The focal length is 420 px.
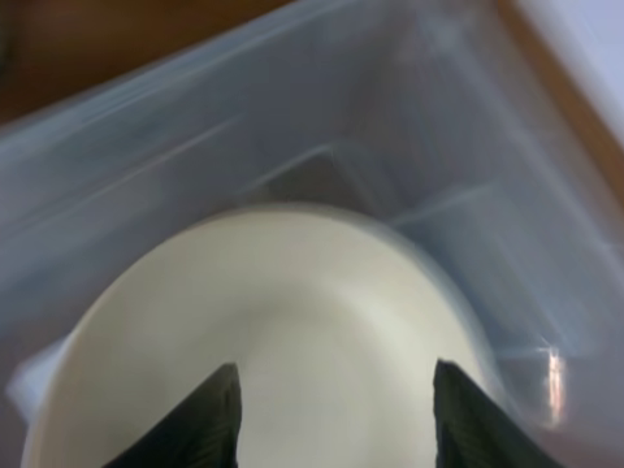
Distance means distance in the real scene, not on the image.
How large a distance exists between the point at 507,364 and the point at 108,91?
32.1cm

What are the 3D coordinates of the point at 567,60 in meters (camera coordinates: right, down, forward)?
(0.215, -0.146, 0.343)

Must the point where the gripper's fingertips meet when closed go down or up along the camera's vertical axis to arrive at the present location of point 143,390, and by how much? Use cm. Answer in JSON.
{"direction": "down", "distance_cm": 4.1}

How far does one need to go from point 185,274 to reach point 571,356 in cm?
26.6

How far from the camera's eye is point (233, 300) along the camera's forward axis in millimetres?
228

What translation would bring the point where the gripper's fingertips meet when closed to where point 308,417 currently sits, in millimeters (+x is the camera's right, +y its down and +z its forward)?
(-5, 65, 133)

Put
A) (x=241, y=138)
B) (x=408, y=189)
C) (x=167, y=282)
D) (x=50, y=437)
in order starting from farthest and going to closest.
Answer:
(x=408, y=189) → (x=241, y=138) → (x=167, y=282) → (x=50, y=437)

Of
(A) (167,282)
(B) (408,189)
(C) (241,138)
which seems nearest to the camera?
(A) (167,282)

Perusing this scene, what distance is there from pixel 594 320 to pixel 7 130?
414 mm

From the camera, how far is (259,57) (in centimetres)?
16.6

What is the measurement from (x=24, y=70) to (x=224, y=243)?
191 mm

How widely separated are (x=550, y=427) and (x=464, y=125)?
8.67 inches

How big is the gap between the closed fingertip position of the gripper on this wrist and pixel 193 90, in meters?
0.125

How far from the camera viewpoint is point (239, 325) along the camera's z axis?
23.4 cm

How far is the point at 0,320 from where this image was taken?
0.793 ft

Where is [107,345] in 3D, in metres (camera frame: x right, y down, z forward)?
(-0.089, 0.049, 0.187)

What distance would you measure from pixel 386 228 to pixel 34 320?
0.721 ft

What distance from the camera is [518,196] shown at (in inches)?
12.16

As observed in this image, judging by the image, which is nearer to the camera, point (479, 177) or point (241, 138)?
point (241, 138)

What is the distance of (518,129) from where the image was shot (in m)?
0.321

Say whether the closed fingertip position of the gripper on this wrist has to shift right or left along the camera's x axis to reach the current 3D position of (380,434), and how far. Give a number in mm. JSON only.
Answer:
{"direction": "right", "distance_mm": 33}

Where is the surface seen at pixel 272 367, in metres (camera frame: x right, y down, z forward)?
(-0.022, 0.073, 0.233)

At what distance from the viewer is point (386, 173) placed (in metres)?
0.296

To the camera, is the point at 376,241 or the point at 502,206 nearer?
the point at 376,241

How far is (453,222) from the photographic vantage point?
296 mm

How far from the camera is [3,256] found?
249mm
